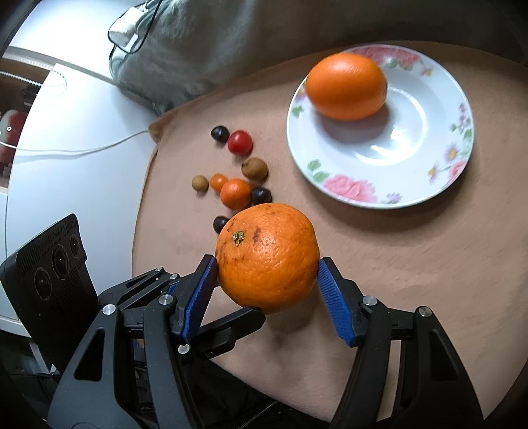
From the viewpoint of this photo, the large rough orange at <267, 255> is 10.5 cm away.
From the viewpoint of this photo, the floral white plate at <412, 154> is 13.5 cm away.
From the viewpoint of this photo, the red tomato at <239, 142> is 24.3 cm away.
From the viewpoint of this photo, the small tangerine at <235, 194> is 22.2 cm away.
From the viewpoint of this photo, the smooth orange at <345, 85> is 13.2 cm away.
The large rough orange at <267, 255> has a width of 6.7 cm.
